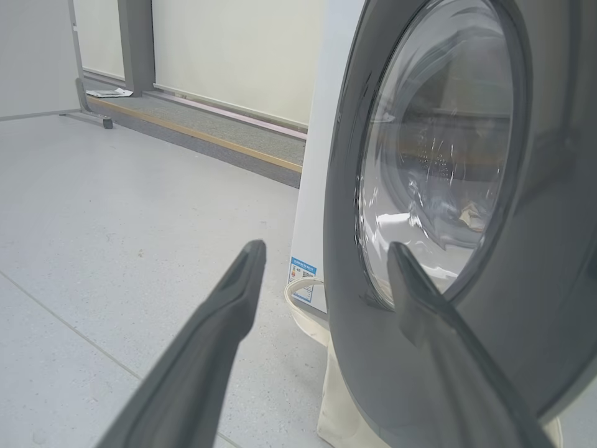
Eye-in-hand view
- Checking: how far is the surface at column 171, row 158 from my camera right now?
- 153 cm.
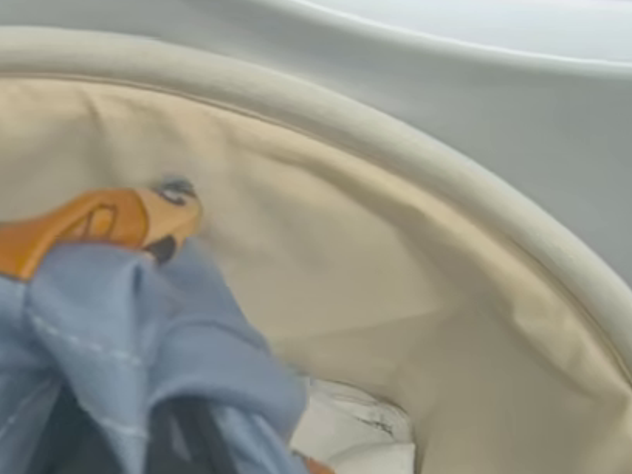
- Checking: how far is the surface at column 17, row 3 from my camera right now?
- 21 cm.
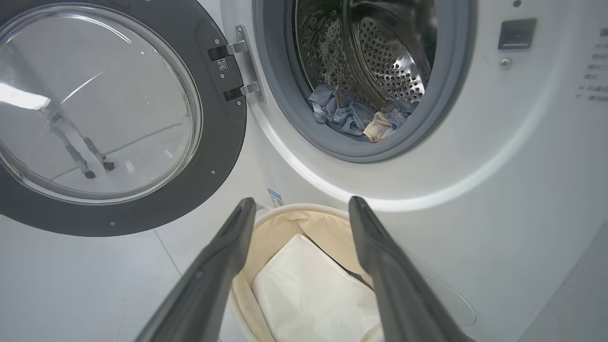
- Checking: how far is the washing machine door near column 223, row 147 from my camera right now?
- 48 cm.
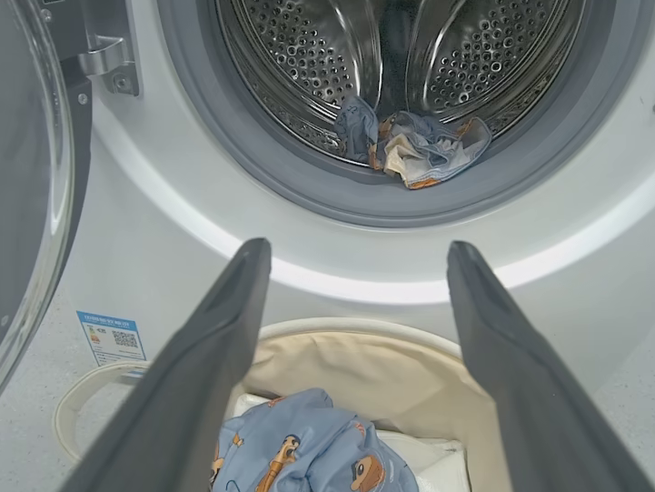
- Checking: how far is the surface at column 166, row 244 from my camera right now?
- 43 cm.
